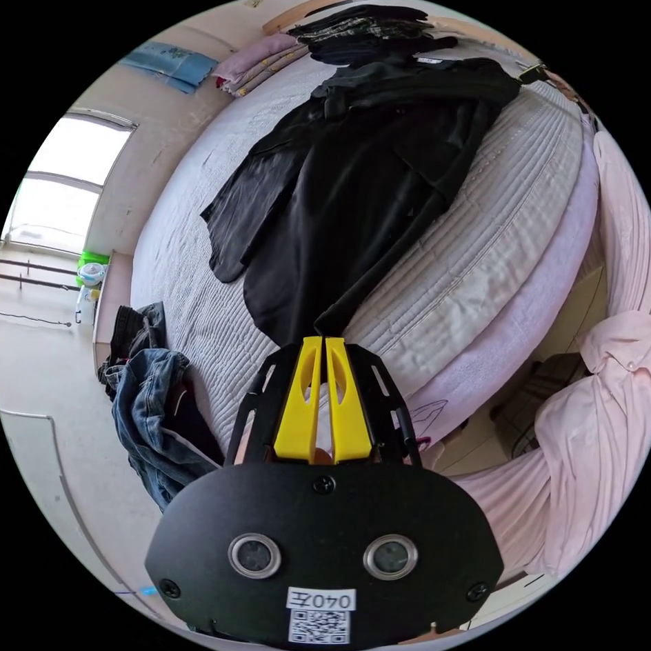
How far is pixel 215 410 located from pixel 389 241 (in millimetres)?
368

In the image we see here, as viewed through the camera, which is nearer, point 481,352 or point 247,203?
point 481,352

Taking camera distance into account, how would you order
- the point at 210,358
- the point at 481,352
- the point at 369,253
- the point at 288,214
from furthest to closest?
the point at 210,358 → the point at 288,214 → the point at 369,253 → the point at 481,352

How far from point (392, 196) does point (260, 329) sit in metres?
0.22

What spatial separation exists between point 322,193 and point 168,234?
0.87 meters

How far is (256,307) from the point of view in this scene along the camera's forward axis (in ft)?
0.83

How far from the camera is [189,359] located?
366mm

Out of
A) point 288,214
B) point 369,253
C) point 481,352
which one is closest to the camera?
point 481,352

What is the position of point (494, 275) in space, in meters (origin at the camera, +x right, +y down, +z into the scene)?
(0.155, -0.048, 0.135)

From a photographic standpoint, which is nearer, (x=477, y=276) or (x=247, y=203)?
(x=477, y=276)

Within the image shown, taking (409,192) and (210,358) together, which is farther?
(210,358)

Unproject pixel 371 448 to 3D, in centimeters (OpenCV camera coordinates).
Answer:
(1.7, 4.5, 6.1)

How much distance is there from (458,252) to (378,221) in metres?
0.09

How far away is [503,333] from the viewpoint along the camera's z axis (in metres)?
0.13

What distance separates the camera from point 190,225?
1.591 feet

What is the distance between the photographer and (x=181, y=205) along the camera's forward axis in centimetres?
63.6

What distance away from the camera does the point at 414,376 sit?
0.535 ft

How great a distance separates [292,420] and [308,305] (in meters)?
0.15

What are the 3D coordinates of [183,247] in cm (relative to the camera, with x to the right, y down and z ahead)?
(-44.5, -24.5, 48.5)

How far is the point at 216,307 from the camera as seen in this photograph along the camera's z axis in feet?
1.03

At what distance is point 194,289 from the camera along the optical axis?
383 mm

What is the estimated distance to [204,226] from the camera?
416 millimetres

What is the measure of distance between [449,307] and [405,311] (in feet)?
0.14
